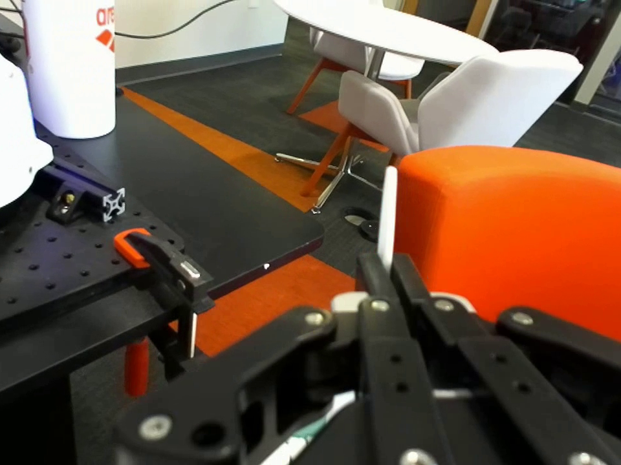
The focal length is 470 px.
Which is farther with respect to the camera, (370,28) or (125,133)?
(370,28)

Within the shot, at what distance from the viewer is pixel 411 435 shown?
0.244ft

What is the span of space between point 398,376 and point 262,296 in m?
1.43

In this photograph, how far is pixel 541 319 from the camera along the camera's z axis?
12.1 centimetres

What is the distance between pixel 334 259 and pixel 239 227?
4.261 ft

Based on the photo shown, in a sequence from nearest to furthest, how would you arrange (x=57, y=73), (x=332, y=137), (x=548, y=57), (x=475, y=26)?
(x=57, y=73) → (x=548, y=57) → (x=332, y=137) → (x=475, y=26)

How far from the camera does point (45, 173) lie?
16.06 inches

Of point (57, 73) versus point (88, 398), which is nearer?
point (57, 73)

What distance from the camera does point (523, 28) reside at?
4767mm

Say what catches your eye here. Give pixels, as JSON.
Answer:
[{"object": "spoon", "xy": [387, 213]}]

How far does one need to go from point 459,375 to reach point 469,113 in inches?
55.11

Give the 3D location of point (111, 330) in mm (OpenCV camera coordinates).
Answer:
(-138, 68, 325)

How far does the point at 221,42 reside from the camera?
3288mm

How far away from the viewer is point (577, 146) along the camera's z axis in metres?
3.67

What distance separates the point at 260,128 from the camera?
2.60 meters

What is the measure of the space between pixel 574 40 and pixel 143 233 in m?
5.27

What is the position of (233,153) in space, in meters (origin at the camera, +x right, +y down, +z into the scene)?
(-0.374, -0.382, 2.276)

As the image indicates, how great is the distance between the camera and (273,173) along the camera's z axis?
2190 mm
